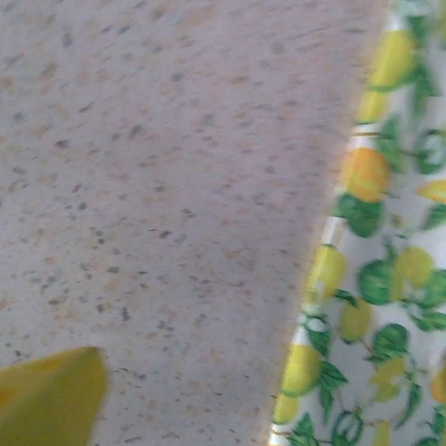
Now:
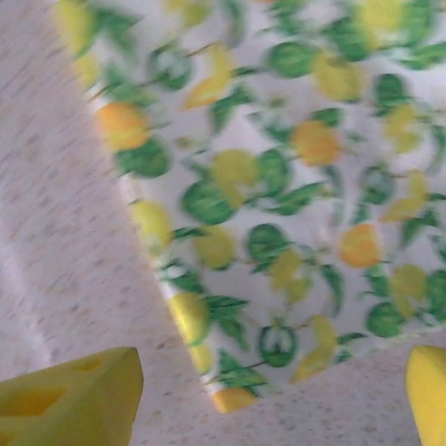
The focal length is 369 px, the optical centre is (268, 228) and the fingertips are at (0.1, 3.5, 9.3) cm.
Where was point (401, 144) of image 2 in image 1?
out of view
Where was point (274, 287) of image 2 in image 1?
[372, 381]
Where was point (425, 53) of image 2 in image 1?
out of view
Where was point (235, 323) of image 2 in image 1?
[329, 395]
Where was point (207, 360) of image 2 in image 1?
[289, 413]
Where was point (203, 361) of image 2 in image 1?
[284, 412]
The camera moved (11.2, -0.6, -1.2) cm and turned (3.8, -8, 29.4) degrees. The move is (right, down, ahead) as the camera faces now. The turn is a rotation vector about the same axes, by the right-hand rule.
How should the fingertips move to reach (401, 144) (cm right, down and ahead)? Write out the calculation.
Match in image 1: out of view, so can't triangulate
Depth ~ 18.5 cm
Right of the camera = (x - centre x) * depth / focal length = (401 - 268) * 18.5 / 369 = 6.7 cm
Down from the camera = (y - centre y) * depth / focal length = (144 - 228) * 18.5 / 369 = -4.2 cm
Offset = (right, down, depth) - fingertips = (6.7, -4.2, 18.5) - (0.1, 3.5, 9.3) = (6.6, -7.7, 9.2) cm
Between the fingers? no
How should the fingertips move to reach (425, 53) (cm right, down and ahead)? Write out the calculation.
Match in image 1: out of view, so can't triangulate
Depth ~ 18.0 cm
Right of the camera ~ 7.8 cm
Down from the camera ~ -8.6 cm
Offset = (right, down, depth) - fingertips = (7.8, -8.6, 18.0) - (0.1, 3.5, 9.3) = (7.7, -12.1, 8.7) cm
Between the fingers? no
